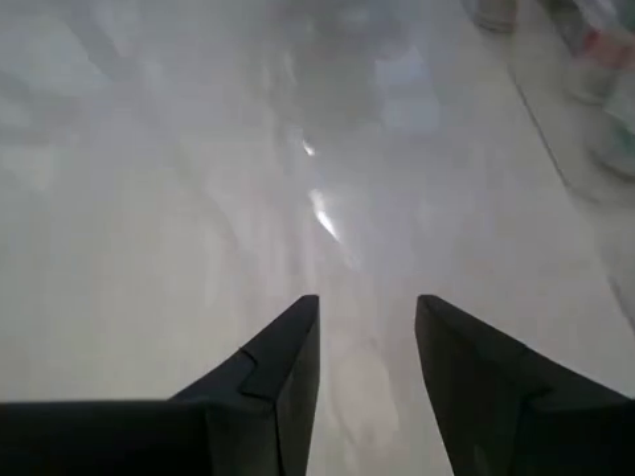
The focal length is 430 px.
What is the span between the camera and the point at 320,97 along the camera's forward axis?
0.314 m

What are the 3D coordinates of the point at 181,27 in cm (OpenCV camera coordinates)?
(-11.9, -18.5, 37.8)

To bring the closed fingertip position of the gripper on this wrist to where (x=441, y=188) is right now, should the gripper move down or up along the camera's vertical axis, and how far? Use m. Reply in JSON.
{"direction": "up", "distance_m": 0.049}

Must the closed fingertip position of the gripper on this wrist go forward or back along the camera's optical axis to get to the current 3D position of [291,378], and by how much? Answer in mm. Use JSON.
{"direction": "back", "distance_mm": 41}

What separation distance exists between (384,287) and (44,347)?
0.199m

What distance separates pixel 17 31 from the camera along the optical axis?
1.344 feet

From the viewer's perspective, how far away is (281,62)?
338mm

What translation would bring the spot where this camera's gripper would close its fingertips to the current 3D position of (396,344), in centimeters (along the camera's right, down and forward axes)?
(2.7, 3.7, 11.4)

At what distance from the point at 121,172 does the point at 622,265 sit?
0.320 m

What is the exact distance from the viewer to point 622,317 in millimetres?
212

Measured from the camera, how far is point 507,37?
12.50 inches

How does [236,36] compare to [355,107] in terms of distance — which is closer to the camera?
[355,107]

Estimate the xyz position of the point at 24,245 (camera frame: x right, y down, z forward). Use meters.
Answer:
(-0.194, 0.005, 0.288)

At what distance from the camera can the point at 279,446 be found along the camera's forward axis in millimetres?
61

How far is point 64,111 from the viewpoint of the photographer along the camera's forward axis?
1.136ft

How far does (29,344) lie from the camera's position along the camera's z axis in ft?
0.830

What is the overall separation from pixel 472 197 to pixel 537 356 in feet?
0.656

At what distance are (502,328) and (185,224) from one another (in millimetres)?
198

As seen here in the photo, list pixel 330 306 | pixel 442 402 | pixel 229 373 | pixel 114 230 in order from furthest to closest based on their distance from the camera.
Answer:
pixel 114 230
pixel 330 306
pixel 442 402
pixel 229 373

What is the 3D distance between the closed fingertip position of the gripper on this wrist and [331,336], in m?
0.126

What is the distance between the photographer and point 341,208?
0.267 metres

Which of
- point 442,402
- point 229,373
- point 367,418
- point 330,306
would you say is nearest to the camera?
point 229,373

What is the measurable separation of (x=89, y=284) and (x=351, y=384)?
171mm

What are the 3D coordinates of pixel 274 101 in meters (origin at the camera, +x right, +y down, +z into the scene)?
(-0.032, -0.102, 0.320)

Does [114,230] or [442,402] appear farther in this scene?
[114,230]

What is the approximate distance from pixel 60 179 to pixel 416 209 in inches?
9.90

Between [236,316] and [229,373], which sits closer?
[229,373]
